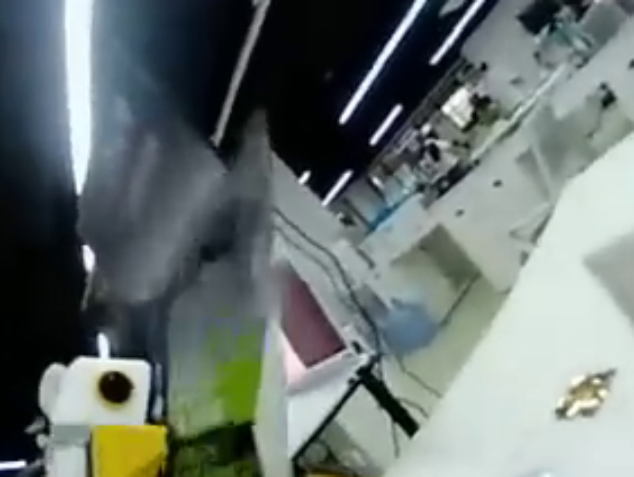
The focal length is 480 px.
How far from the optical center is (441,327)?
12.118 ft

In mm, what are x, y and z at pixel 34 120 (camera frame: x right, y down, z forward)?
(-1509, -689, 2200)

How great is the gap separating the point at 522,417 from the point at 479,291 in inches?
130.41

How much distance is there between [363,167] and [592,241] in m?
4.863

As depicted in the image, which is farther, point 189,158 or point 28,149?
point 28,149

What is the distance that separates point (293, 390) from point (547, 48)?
4.725 meters

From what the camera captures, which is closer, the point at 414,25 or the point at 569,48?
the point at 569,48

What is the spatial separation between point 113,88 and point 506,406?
75.3 centimetres

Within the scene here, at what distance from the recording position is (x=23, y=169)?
2.366 metres

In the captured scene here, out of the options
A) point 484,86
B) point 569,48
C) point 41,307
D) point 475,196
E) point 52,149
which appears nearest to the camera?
point 52,149

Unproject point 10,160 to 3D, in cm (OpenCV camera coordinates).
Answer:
(-169.9, -48.0, 223.3)

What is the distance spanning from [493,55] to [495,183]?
2.862 metres

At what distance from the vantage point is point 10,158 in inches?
87.34

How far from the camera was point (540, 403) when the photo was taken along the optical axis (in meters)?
0.476

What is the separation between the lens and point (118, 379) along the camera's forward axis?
25.7 cm

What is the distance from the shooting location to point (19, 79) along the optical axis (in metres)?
1.925

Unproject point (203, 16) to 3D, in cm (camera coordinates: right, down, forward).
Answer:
(-69.2, -149.1, 283.5)

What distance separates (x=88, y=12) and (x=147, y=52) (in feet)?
3.546

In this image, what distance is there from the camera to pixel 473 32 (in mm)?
4857

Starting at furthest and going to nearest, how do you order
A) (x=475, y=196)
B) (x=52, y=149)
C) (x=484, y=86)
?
(x=484, y=86)
(x=475, y=196)
(x=52, y=149)

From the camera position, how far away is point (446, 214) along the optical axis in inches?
124.51

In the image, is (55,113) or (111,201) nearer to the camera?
(111,201)

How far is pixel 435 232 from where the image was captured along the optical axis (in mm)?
3881
